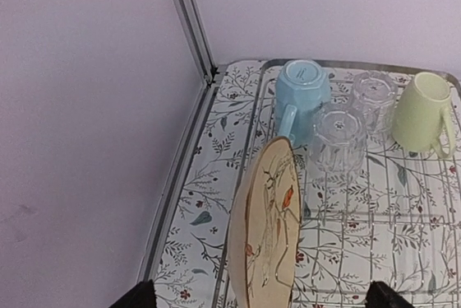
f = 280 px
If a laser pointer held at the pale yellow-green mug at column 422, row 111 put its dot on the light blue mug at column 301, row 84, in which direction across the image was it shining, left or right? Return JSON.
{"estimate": "left"}
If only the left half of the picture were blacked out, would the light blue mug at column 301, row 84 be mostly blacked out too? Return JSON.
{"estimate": "no"}
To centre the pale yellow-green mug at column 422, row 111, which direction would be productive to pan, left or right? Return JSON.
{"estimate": "right"}
